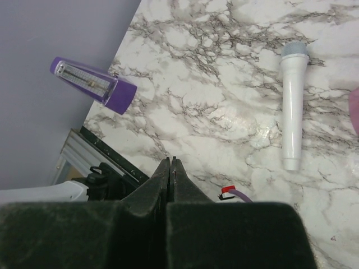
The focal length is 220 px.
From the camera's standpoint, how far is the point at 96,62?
0.696 metres

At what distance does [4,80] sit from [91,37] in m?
0.258

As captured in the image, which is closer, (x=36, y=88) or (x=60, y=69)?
(x=60, y=69)

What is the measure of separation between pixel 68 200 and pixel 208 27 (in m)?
0.492

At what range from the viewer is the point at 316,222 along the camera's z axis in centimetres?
37.1

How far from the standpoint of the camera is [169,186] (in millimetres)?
98

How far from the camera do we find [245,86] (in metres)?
0.469

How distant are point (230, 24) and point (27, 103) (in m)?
0.568

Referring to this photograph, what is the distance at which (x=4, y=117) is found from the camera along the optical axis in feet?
1.850

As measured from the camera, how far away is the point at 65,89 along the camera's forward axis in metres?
0.657

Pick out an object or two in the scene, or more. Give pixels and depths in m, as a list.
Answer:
- microphone (293, 107): 0.387 m

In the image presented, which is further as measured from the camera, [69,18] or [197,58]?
[69,18]

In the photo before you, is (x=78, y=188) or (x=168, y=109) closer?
(x=78, y=188)

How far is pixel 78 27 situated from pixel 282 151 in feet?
2.006

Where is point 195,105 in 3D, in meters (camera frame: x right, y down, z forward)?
(0.034, -0.072, 0.519)

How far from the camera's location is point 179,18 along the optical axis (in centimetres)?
58.6

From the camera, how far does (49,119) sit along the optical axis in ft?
2.167

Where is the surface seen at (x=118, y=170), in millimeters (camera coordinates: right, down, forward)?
(-171, 95, 599)
